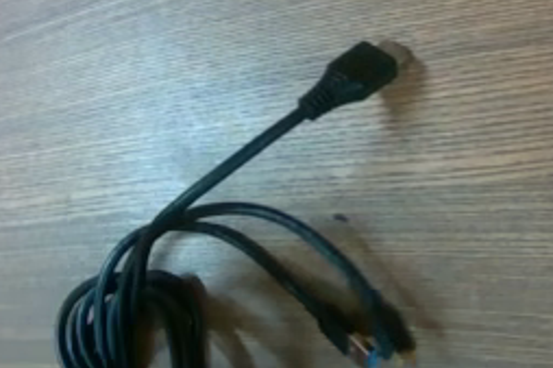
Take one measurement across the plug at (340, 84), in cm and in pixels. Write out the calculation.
True size ≈ 5.0 cm
Edges: (301, 111), (399, 46)
Size in pixels = √((399 - 301)² + (111 - 46)²) = 118 px
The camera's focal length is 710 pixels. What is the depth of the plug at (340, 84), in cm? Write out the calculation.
Depth = focal length · true size / size in pixels = 710 · 5.0 / 118 = 30.1 cm
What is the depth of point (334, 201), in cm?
30.9
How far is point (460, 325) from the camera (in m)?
0.284
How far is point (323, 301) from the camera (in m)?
0.312
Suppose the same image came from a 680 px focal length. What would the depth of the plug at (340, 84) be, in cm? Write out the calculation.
Depth = focal length · true size / size in pixels = 680 · 5.0 / 118 = 28.8 cm
